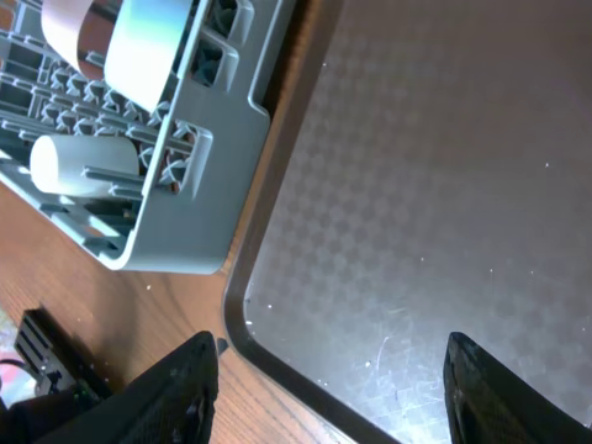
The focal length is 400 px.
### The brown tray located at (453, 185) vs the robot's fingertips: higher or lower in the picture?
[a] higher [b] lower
a

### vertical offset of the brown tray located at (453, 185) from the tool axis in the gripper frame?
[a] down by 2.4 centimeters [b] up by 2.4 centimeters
a

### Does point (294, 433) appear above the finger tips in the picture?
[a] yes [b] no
b

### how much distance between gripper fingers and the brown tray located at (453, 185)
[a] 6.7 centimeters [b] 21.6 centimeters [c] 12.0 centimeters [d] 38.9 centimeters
b

